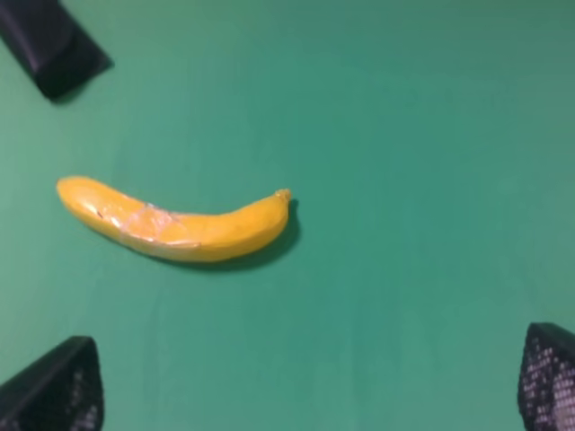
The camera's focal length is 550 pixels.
Looking down the gripper's axis, how far ahead of the tips is the banana? Reply in plain English.
The approach-axis offset between the TCP and the banana is 264 millimeters.
Left or right of the claw is the banana? Reply in plain English.
Relative to my fingers, the banana is on my left.
